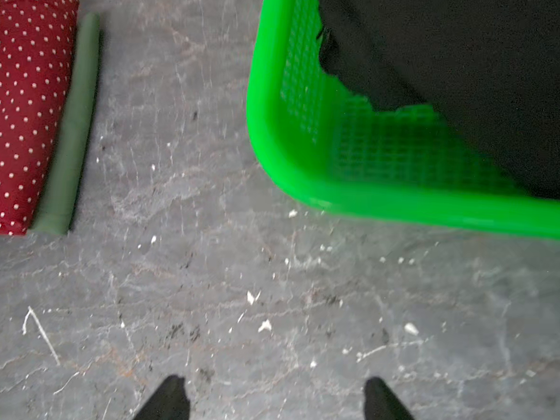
**quick one: does the black skirt at (556, 60) move right or left to get to the olive green skirt at (69, 134)?
A: right B: left**
B: left

**Where is the olive green skirt at (69, 134) relative to the green basket at (481, 219) in the image, left or right?
A: right B: left**
B: left

**If the olive green skirt at (69, 134) stays put, does the green basket at (481, 219) need a nudge closer to the camera or farther from the camera to meet it?
A: closer B: farther**
B: farther

**Depth check: is the olive green skirt at (69, 134) closer to or farther from the camera than the black skirt at (556, 60) is? Choose closer or farther.
A: farther B: closer**
A: farther

**Looking at the picture, is the olive green skirt at (69, 134) down or up from the green basket at (481, 219)? Just say which.
A: up B: down**
A: up

